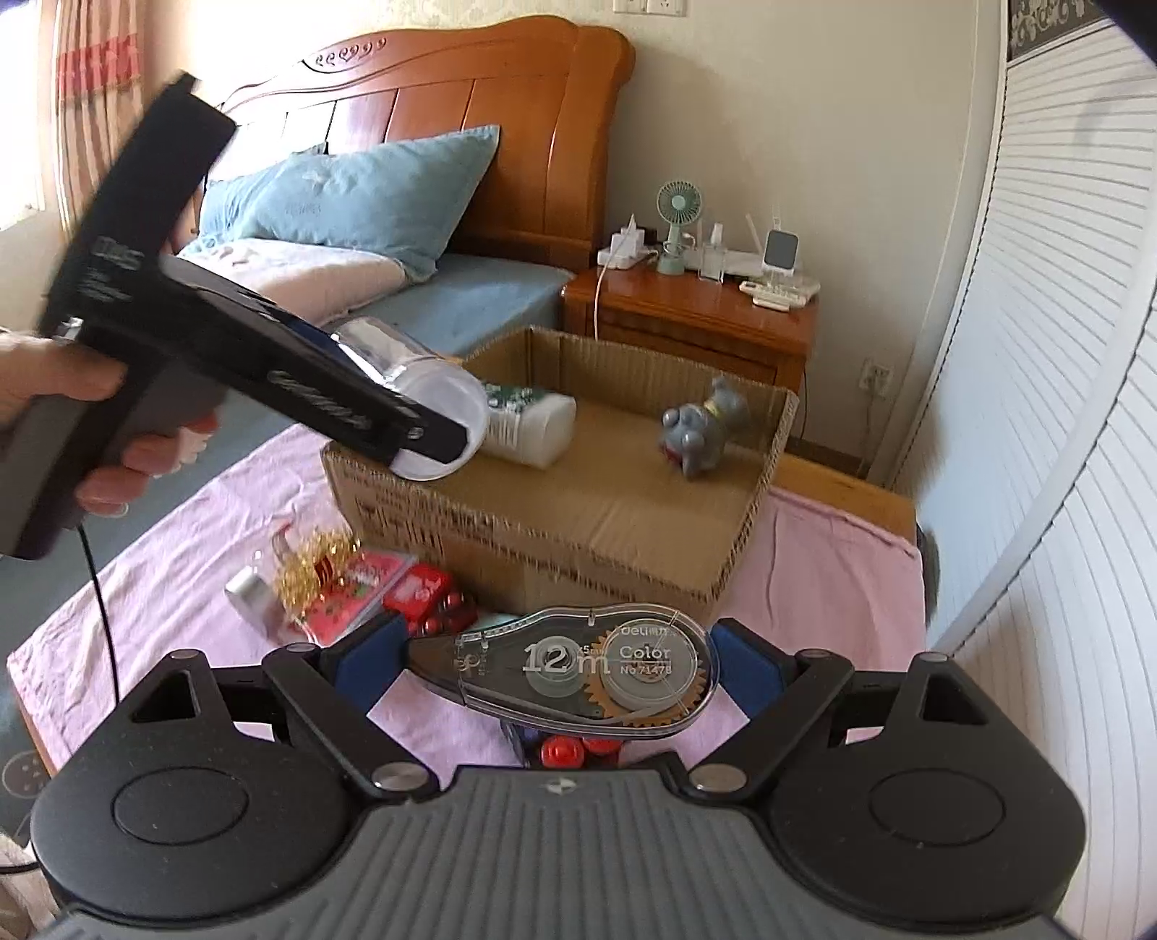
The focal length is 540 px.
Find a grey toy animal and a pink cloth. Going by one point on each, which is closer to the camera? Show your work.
Grey toy animal: at (696, 432), depth: about 39.1 cm
Pink cloth: at (821, 575), depth: about 34.9 cm
Comparison: 34.9 < 39.1
Closer to the camera: pink cloth
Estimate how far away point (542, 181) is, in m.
1.06
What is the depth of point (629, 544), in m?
0.35
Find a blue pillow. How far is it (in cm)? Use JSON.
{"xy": [395, 200], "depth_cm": 99.4}
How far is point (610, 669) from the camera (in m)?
0.12
